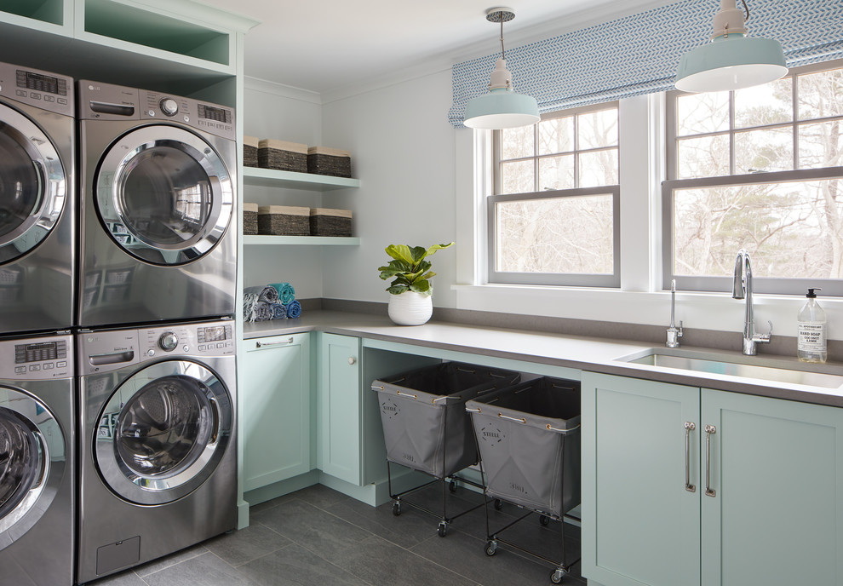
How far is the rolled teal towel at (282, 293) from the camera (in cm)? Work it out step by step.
Edges: (272, 283), (287, 304)
Physical size ≈ 16.0 cm
Size in the image = √((287 − 272)² + (304 − 283)²) = 26 px
Focal length ≈ 610 px
Depth = focal length × physical size ÷ size in the image = 610 × 16.0 ÷ 26 = 375.4 cm
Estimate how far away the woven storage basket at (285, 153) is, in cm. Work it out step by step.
Edges: (258, 152), (307, 158)
Physical size ≈ 28.9 cm
Size in the image = √((307 − 258)² + (158 − 152)²) = 49 px
Depth = focal length × physical size ÷ size in the image = 610 × 28.9 ÷ 49 = 359.8 cm
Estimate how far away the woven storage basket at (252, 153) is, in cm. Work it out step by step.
Edges: (251, 136), (250, 166)
Physical size ≈ 17.0 cm
Size in the image = √((251 − 250)² + (166 − 136)²) = 30 px
Depth = focal length × physical size ÷ size in the image = 610 × 17.0 ÷ 30 = 345.7 cm
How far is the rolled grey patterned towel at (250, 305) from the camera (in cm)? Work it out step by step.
Edges: (251, 292), (248, 322)
Physical size ≈ 16.9 cm
Size in the image = √((251 − 248)² + (322 − 292)²) = 30 px
Depth = focal length × physical size ÷ size in the image = 610 × 16.9 ÷ 30 = 343.6 cm
